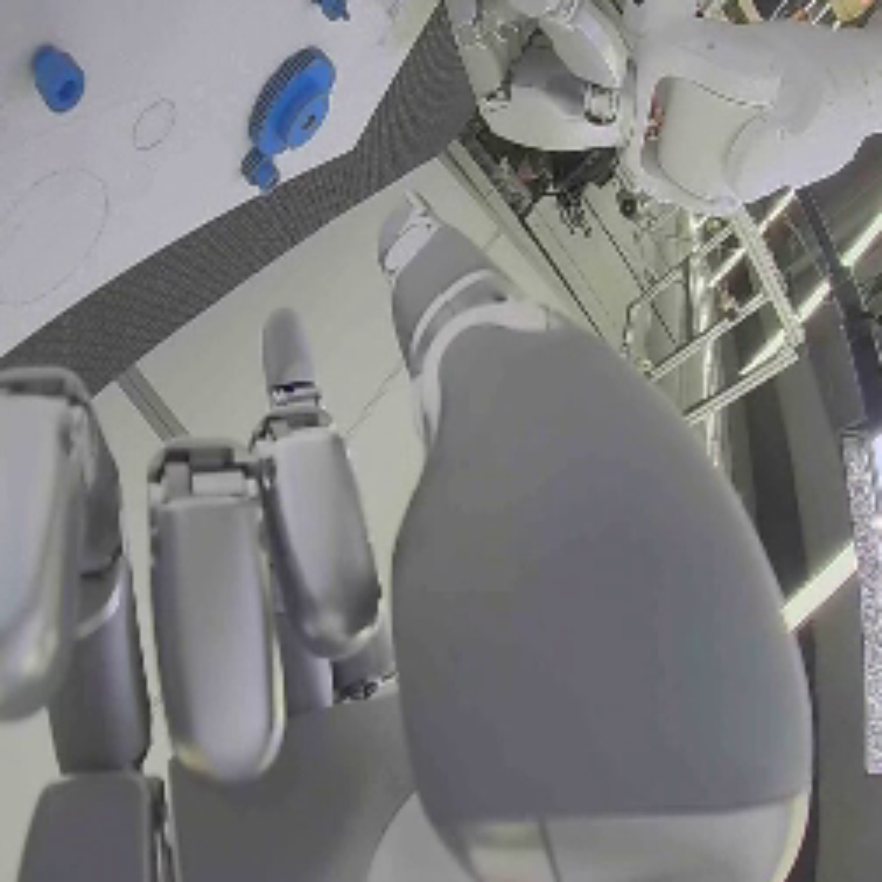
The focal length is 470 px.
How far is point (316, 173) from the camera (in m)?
0.411
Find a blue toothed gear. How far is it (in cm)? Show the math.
Position in the image: (288, 110)
Edges: (257, 152), (328, 57)
Span in the image = sqrt((328 - 257)^2 + (152 - 57)^2) = 119 px
Actual span ≈ 6.3 cm
Distance from the camera = focal length * actual span / span in the image = 470 * 6.3 / 119 = 24.9 cm
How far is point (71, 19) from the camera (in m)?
0.106
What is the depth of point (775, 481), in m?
2.299
